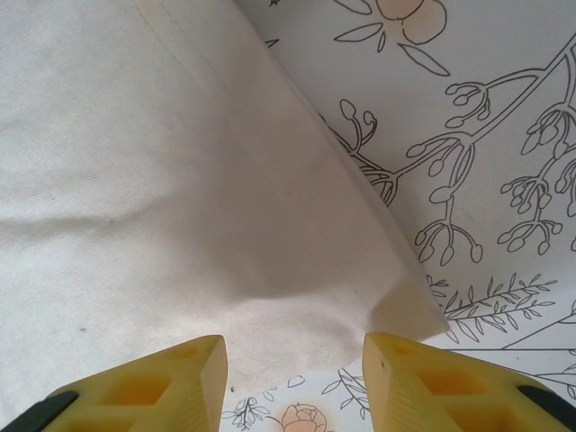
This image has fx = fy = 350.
Estimate the camera's range to the surface at (296, 365). Give it in cm.
Answer: The depth of the surface at (296, 365) is 11.3 cm.
How far does the camera sit from the surface at (121, 184) in cm?
Answer: The camera sees the surface at (121, 184) at a depth of 10.2 cm.
For this photo, is the surface at (197, 201) or the surface at (323, 413) closer to the camera?
Answer: Of the surface at (197, 201) and the surface at (323, 413), nearest the camera position is the surface at (197, 201).
i need the depth for the surface at (458, 340)
Give it in cm.
Answer: The distance between the lens and the surface at (458, 340) is 10.3 cm.
I need the actual distance from the surface at (411, 199) to the surface at (458, 340), not the on-screen one. Give it in cm.
Answer: As the crow flies, the surface at (411, 199) to the surface at (458, 340) is 4.7 cm.
How far from the surface at (121, 184) is the surface at (197, 201) in cm?
Answer: The distance of the surface at (197, 201) from the surface at (121, 184) is about 2.3 cm.
Where along the depth axis is the surface at (411, 199), counting from the camera in cm?
Answer: The surface at (411, 199) has a depth from the camera of 9.1 cm.
Estimate depth: the surface at (66, 351). Give it in cm.
Answer: Judging by eye, the surface at (66, 351) is 12.6 cm from the camera.
